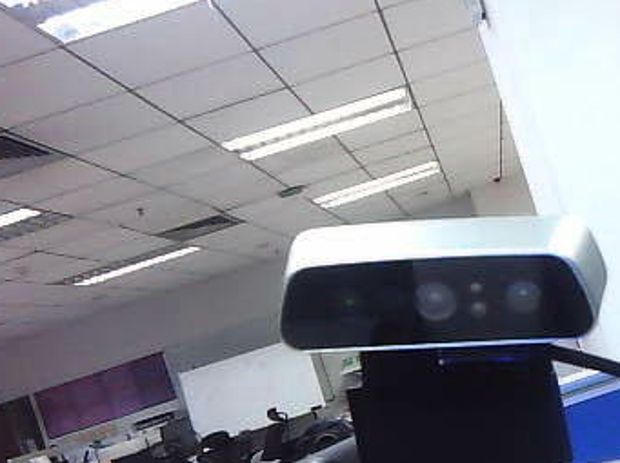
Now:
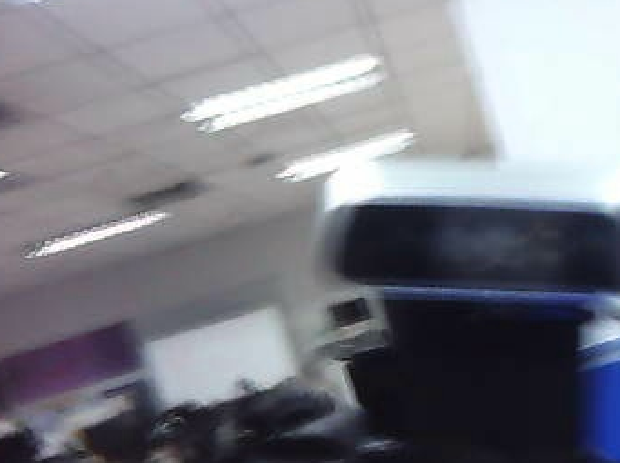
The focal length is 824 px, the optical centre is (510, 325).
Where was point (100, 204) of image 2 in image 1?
[132, 238]
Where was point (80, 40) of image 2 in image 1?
[111, 81]
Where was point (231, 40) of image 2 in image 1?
[256, 76]
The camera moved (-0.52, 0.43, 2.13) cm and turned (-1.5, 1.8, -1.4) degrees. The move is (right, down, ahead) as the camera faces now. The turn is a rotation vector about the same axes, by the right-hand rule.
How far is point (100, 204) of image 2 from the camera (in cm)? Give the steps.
Same point in image 1: (132, 238)
Lens distortion: small
With the camera's turn undone = (132, 238) rotated by (1.5, -1.8, 1.4) degrees = (101, 205)
Disparity in x = 101 - 100 = 1 px, too small to triangulate
Depth by eye ~ 551.0 cm
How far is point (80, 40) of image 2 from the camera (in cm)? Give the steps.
Same point in image 1: (111, 81)
Lens distortion: small
With the camera's turn undone = (111, 81) rotated by (1.5, -1.8, 1.4) degrees = (82, 43)
Disparity in y = 43 - 40 = 3 px, too small to triangulate
Depth by eye ~ 369.1 cm
